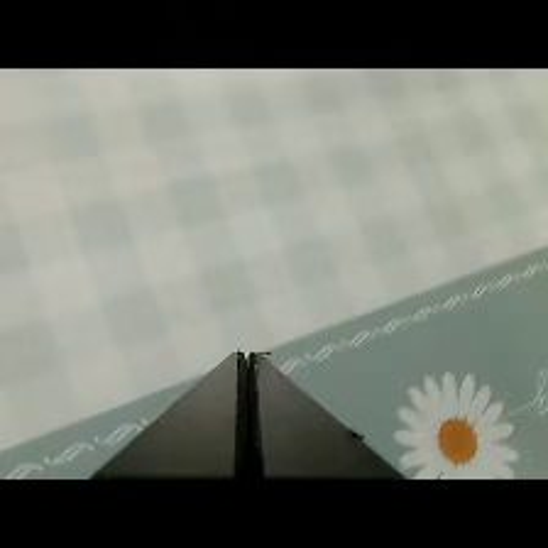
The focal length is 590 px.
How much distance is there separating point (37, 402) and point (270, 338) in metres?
0.180

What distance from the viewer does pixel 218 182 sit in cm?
49.8

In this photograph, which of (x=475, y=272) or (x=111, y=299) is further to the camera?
(x=475, y=272)

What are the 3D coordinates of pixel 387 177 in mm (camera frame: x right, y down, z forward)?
(127, -102, 563)

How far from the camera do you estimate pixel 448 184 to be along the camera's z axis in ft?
1.933

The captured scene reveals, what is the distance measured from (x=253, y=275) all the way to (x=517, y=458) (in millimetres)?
290

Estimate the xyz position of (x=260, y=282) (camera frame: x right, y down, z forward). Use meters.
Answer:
(0.004, -0.001, 0.485)

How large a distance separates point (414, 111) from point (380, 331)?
0.236m

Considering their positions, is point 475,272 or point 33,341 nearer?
point 33,341

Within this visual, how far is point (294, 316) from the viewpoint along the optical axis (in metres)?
0.488

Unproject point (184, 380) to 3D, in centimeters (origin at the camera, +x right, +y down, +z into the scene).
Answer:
(-5.3, 7.3, 44.1)

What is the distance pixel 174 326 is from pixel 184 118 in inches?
7.19

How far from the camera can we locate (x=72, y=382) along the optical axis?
1.353 ft

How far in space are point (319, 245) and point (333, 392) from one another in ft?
0.419

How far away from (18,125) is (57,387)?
203 mm

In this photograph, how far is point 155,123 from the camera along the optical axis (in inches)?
19.36

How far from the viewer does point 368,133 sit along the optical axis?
0.568 metres

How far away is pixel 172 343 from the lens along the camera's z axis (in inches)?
17.54

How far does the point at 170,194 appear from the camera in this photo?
479mm

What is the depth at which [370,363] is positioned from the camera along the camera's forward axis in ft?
1.643

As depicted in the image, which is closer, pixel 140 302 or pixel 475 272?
pixel 140 302
